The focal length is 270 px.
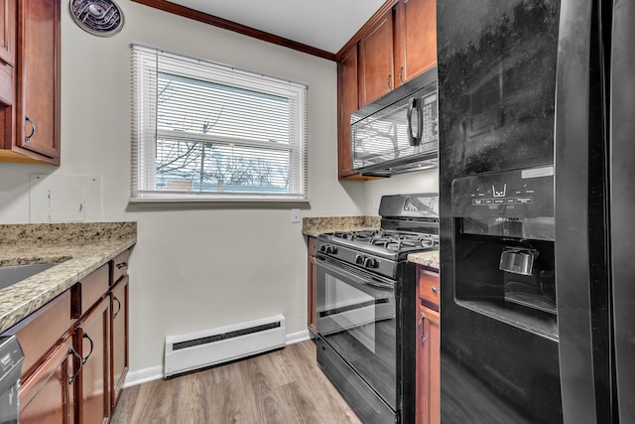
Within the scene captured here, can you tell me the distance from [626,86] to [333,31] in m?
2.26

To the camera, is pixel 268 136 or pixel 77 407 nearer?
pixel 77 407

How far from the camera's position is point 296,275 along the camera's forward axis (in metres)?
2.37

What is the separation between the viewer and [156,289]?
6.25ft

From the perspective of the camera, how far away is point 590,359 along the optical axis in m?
0.42

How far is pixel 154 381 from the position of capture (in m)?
1.85

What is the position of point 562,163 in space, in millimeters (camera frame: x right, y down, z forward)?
(388, -77, 435)

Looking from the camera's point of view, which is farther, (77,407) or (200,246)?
(200,246)

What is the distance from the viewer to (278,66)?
2.30 meters

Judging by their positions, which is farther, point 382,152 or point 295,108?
point 295,108

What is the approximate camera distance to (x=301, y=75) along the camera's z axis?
2391 mm

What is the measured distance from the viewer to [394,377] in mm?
1255

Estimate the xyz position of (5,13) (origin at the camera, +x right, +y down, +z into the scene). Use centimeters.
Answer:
(-132, -84, 117)

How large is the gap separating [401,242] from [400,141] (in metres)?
0.61

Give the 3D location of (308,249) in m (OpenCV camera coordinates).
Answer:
(-0.08, 0.33, 2.41)

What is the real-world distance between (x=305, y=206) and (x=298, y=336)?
1.12 m

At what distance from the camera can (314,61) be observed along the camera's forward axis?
8.04 ft

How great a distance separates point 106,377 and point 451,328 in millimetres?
1607

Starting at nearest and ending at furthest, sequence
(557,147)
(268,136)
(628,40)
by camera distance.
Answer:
(628,40)
(557,147)
(268,136)

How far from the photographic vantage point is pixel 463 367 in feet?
2.35

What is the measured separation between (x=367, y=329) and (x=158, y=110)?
1964 mm

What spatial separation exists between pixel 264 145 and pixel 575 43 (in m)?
2.03

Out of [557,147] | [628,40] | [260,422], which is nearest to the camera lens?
[628,40]
